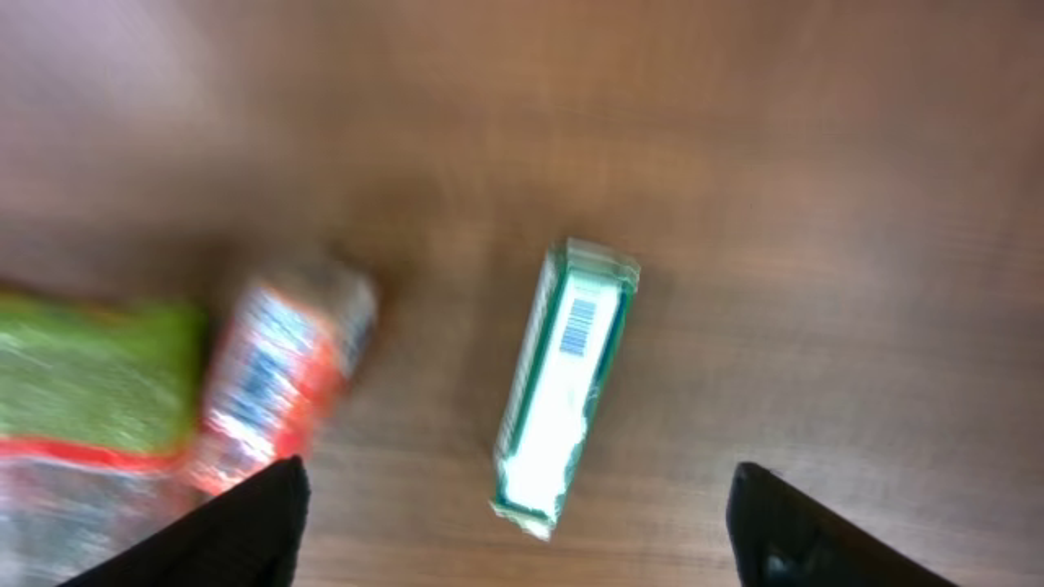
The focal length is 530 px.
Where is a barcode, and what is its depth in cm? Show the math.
Position in the image: (581, 312)
Endpoints: (571, 353), (585, 301)
Size in the image = √((585 - 571)² + (353 - 301)²) = 54 px
True size ≈ 1.8 cm
Distance = focal length · true size / size in the image = 530 · 1.8 / 54 = 17.7 cm
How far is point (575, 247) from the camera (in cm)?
19.7
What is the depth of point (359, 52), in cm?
18.2
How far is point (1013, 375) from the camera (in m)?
0.206
